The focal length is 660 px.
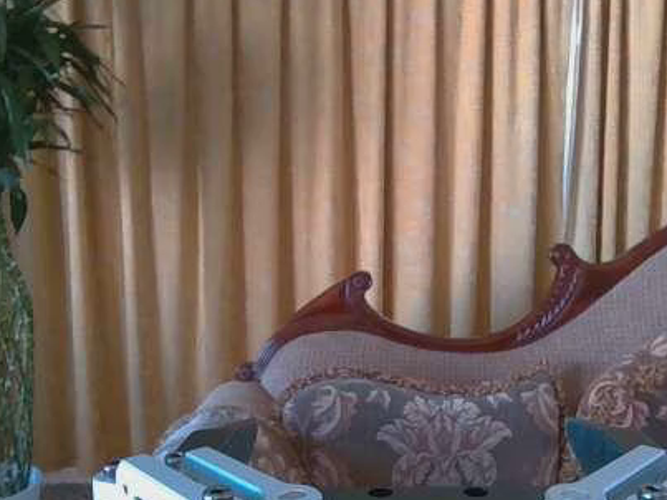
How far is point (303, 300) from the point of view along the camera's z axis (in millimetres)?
2371

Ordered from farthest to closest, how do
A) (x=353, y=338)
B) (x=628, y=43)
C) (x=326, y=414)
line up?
(x=628, y=43), (x=353, y=338), (x=326, y=414)

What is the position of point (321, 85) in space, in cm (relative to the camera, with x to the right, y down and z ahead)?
(-3.7, -57.3, 231.1)

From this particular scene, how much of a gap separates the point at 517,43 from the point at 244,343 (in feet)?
4.73

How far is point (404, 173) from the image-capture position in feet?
7.55

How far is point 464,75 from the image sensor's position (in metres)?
2.26

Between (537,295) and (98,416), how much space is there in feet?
5.45

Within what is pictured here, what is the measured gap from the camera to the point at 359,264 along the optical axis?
2.32 m

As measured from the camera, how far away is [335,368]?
1623 millimetres

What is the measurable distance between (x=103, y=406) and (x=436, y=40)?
1.78 m

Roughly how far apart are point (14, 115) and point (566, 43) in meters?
1.72

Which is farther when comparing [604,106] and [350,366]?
[604,106]

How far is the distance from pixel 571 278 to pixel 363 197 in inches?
32.49

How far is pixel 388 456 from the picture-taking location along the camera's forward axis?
4.915 ft

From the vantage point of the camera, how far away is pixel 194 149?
236.5 cm

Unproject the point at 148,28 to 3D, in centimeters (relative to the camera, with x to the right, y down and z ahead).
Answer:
(-63.7, -76.3, 233.9)

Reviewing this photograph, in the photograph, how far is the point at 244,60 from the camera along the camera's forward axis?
2327mm

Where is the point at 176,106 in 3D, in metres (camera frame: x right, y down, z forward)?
(-0.547, -0.500, 2.355)

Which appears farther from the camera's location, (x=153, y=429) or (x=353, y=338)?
(x=153, y=429)

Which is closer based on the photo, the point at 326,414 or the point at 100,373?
the point at 326,414

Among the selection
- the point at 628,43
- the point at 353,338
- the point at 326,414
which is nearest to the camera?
the point at 326,414

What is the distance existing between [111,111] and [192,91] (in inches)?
12.56

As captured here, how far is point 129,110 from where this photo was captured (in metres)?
2.37
